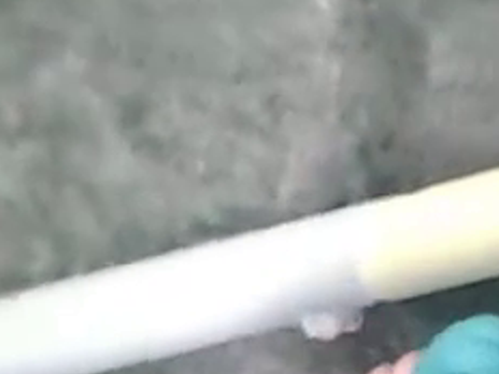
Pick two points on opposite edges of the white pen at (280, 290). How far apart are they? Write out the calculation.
Physical size ≈ 1.2 cm
Edges: (265, 228), (290, 326)
Size in pixels = √((290 - 265)² + (326 - 228)²) = 101 px
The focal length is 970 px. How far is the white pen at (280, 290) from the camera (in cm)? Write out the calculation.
Distance = focal length × physical size / size in pixels = 970 × 1.2 / 101 = 11.5 cm
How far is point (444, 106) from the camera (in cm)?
11.3
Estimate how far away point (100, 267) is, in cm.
12.3
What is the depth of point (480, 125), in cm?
11.4
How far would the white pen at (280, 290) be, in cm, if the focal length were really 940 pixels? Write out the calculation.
Distance = focal length × physical size / size in pixels = 940 × 1.2 / 101 = 11.2 cm
